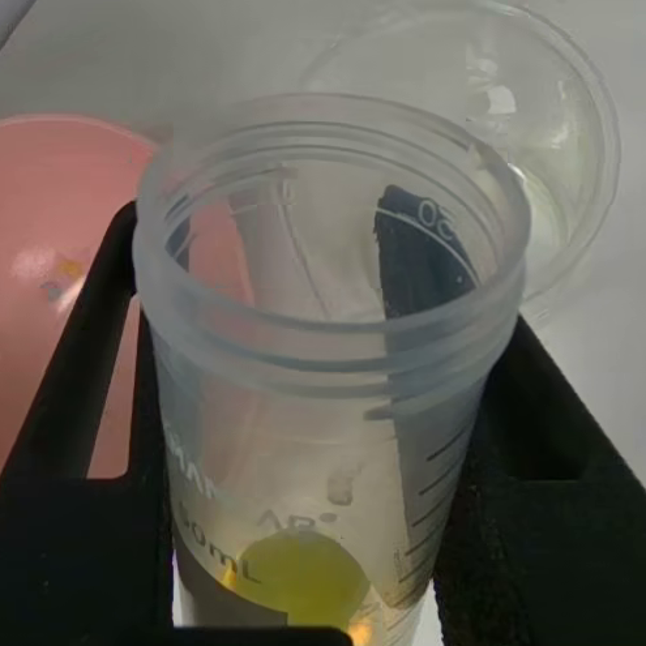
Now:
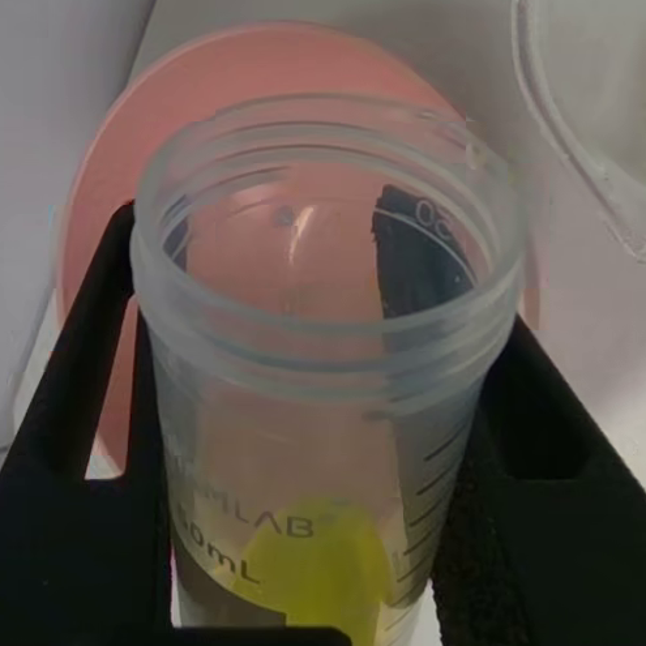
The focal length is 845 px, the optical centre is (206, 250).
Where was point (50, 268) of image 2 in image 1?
out of view
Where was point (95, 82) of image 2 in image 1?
out of view
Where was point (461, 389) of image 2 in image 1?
on the gripper
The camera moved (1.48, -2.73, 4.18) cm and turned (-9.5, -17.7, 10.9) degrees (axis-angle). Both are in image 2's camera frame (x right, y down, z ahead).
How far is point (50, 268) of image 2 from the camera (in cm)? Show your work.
In image 1: out of view, so can't triangulate
Depth ≈ 37.8 cm
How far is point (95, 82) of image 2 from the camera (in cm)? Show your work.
In image 1: out of view, so can't triangulate
Depth ≈ 34.0 cm
